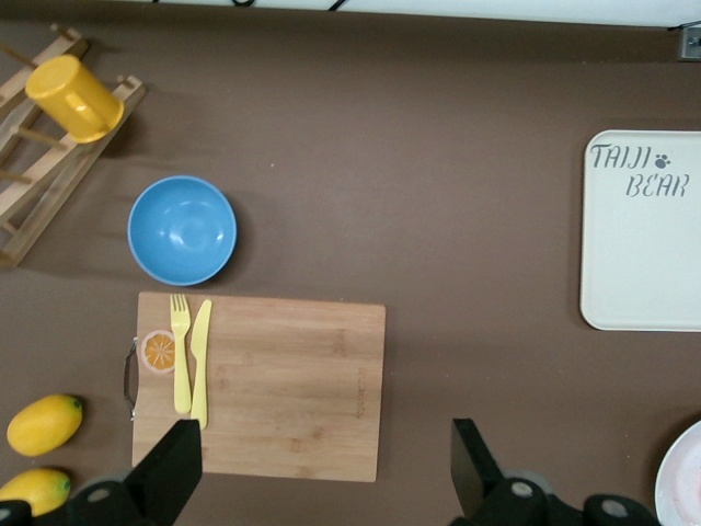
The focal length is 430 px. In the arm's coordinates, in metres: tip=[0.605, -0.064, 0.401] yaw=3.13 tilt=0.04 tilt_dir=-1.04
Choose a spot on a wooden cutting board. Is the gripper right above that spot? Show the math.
Wooden cutting board: at (296, 366)
Spot straight below the gripper: (353, 297)
Offset right in the image ≈ -0.077 m
Offset up in the image ≈ -0.088 m
Image right, in the arm's axes = (cos(yaw), sin(yaw)) = (cos(3.13), sin(3.13)) = (-1.000, 0.012)
Image up, in the arm's axes = (-sin(yaw), cos(yaw)) = (-0.012, -1.000)
Move = offset right × image right + offset up × image up = -0.077 × (-1.000, 0.012) + (-0.088) × (-0.012, -1.000) = (0.078, 0.087) m
New position = tip + move = (0.605, -0.064) + (0.078, 0.087) = (0.683, 0.023) m
Distance to move = √(0.078² + 0.087²) = 0.117 m
Lined up (within 0.02 m)? 0.117 ≥ 0.02, so no
